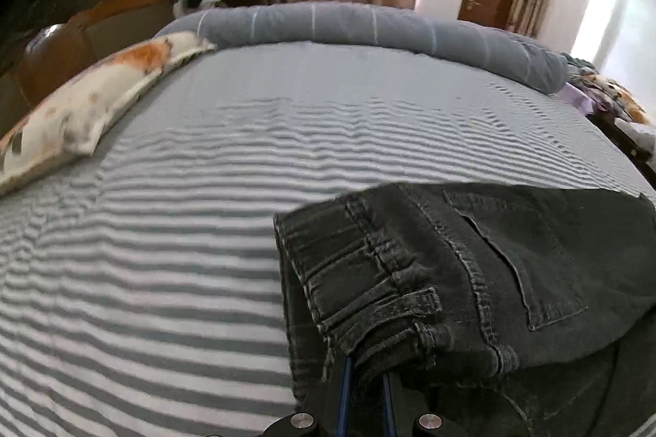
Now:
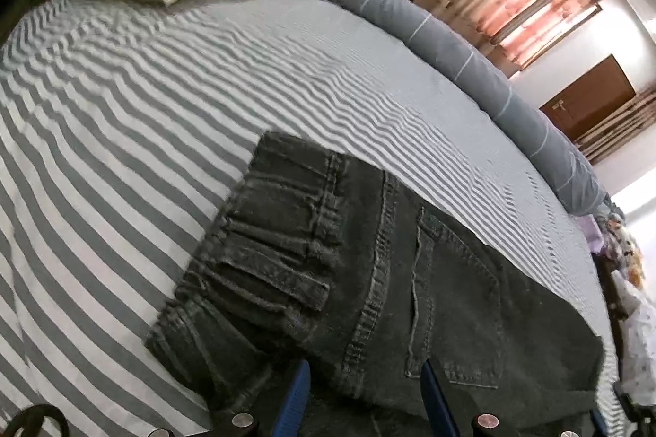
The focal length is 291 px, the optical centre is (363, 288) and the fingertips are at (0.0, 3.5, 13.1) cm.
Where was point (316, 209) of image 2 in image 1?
[373, 253]
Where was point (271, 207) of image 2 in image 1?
[341, 285]
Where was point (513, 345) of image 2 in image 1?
[579, 260]
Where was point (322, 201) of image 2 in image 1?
[371, 244]
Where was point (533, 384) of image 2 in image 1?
[612, 286]
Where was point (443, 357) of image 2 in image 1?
[545, 300]
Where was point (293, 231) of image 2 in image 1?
[372, 283]
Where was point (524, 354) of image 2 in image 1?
[591, 262]
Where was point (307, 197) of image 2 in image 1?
[359, 252]
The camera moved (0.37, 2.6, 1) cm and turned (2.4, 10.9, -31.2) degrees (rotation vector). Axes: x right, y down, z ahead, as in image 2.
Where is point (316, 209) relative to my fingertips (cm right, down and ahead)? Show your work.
Same point in image 1: (373, 253)
Lens distortion: small
Corrected for the turn = (373, 253) rotated by (-2.4, -10.9, 31.2) degrees = (334, 260)
Shift in y = 260 − 209 = 51 px
Pixels from centre = 260 − 288 = -28 px
Depth = (focal length × move down − pixels from centre × move ahead) ÷ shift = (291 × 2.6 − (-28) × 1) ÷ 51 = (756.6 − (-28)) ÷ 51 = 784.6 ÷ 51 = 15.4 cm
Right of the camera ≈ -2.6 cm
Down from the camera ≈ -4.3 cm
Offset = (right, down, depth) − fingertips = (-2.6, -4.3, 15.4) − (0.0, 3.5, 13.1) = (-2.6, -7.8, 2.3) cm
If I closed now, would that point be between the fingertips? no
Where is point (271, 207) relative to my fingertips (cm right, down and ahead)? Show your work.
Same point in image 1: (341, 285)
Lens distortion: too large to triangulate
Depth by eye ≈ 13.9 cm
Right of the camera ≈ -4.7 cm
Down from the camera ≈ -4.1 cm
Offset = (right, down, depth) − fingertips = (-4.7, -4.1, 13.9) − (0.0, 3.5, 13.1) = (-4.7, -7.6, 0.8) cm
If I closed now, would that point be between the fingertips? no
